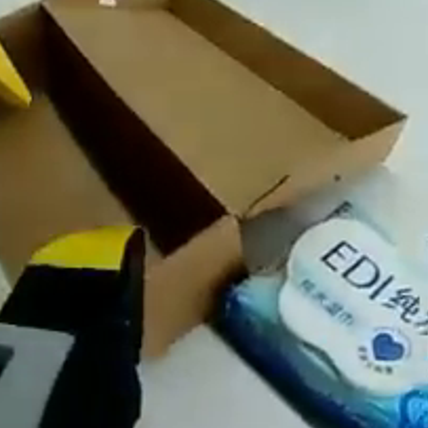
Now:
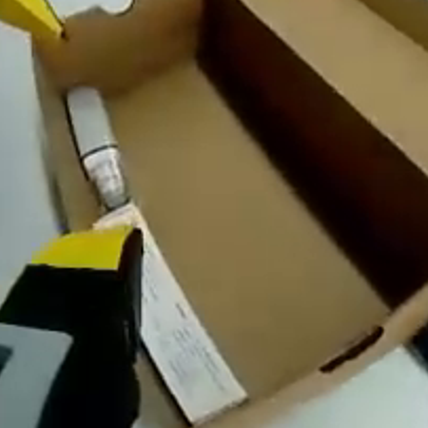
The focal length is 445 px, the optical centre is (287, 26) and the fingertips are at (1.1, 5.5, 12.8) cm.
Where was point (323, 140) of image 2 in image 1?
[125, 144]
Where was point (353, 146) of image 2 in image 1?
[141, 147]
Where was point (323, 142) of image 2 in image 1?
[125, 146]
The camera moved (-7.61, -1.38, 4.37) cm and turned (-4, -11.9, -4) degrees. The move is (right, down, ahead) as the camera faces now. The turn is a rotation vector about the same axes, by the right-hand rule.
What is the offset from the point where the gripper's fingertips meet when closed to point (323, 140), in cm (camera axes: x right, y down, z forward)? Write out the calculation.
In image 1: (125, 144)
Lens distortion: too large to triangulate
Depth by eye: about 26.0 cm
Right of the camera = (x - centre x) * depth / focal length = (323 - 287) * 26.0 / 445 = 2.1 cm
Down from the camera = (y - centre y) * depth / focal length = (140 - 26) * 26.0 / 445 = 6.7 cm
Offset = (right, down, depth) - fingertips = (2.1, 6.7, 26.0) - (1.1, 5.5, 12.8) = (1.0, 1.2, 13.2) cm
Would closing now pinch that exact spot? no
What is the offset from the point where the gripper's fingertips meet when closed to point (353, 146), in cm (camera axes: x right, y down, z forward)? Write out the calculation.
In image 1: (141, 147)
Lens distortion: too large to triangulate
Depth by eye: about 23.6 cm
Right of the camera: about 3.6 cm
Down from the camera: about 6.6 cm
Offset = (right, down, depth) - fingertips = (3.6, 6.6, 23.6) - (1.1, 5.5, 12.8) = (2.5, 1.1, 10.8) cm
Would closing now pinch that exact spot? no
